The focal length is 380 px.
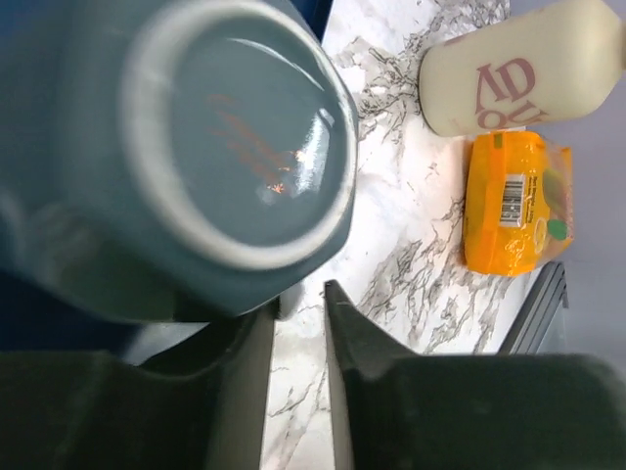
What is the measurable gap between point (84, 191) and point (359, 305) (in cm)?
22.5

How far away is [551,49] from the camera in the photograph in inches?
9.42

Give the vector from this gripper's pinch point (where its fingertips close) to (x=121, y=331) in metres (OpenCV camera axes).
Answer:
(-0.074, 0.019, 0.008)

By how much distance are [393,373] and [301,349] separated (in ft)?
0.661

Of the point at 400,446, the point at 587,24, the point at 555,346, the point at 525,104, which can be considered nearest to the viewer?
the point at 400,446

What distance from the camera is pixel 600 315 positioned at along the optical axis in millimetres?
621

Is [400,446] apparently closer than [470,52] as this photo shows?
Yes

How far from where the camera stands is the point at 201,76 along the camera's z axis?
66mm

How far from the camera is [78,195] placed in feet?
0.207

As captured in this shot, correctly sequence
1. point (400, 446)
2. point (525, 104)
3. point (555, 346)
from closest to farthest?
1. point (400, 446)
2. point (525, 104)
3. point (555, 346)

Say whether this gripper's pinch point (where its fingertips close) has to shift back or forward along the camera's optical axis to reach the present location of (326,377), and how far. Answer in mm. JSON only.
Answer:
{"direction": "forward", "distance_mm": 100}

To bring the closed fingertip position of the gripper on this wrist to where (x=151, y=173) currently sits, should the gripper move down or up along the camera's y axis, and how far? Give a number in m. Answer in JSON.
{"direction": "up", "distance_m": 0.030}

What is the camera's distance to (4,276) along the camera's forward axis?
12.9 cm

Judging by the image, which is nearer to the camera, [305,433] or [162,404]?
[162,404]

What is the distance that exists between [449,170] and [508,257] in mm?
96

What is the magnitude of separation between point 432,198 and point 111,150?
30.7 cm

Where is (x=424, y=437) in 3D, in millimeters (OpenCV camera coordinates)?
(9, 16, 30)

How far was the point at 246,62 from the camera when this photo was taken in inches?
2.81

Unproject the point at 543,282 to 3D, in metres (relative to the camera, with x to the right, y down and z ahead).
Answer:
(0.345, 0.065, 0.575)

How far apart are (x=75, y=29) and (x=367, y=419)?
0.234ft

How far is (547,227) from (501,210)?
62mm

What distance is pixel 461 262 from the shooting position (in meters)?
0.380

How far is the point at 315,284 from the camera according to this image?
0.238 metres

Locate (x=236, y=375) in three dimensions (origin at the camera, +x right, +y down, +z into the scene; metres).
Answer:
(-0.017, 0.028, 0.080)

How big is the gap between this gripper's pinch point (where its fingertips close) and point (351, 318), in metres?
0.050

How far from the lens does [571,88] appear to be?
24.2 centimetres

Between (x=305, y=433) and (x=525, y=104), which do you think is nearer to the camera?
(x=305, y=433)
